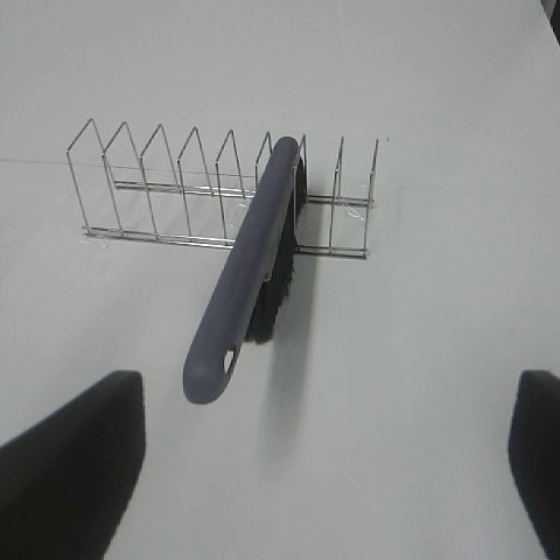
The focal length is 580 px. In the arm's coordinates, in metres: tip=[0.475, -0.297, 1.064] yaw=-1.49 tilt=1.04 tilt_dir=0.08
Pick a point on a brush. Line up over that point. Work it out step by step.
Brush: pixel (247, 280)
Where the gripper would land: below the image
Offset right in the image ≈ -0.049 m
Offset up in the image ≈ 0.199 m
Image right, in the arm's axes = (cos(yaw), sin(yaw)) = (cos(-1.49), sin(-1.49)) = (0.081, -0.997)
Image up, in the arm's axes = (-sin(yaw), cos(yaw)) = (0.997, 0.081)
Move = offset right × image right + offset up × image up = -0.049 × (0.081, -0.997) + 0.199 × (0.997, 0.081) = (0.194, 0.065) m
Goal = tip + move = (0.475, -0.297) + (0.194, 0.065) = (0.669, -0.232) m
Distance to move = √(0.194² + 0.065²) = 0.205 m
Lined up before the move (within 0.02 m)? 0.205 ≥ 0.02, so no
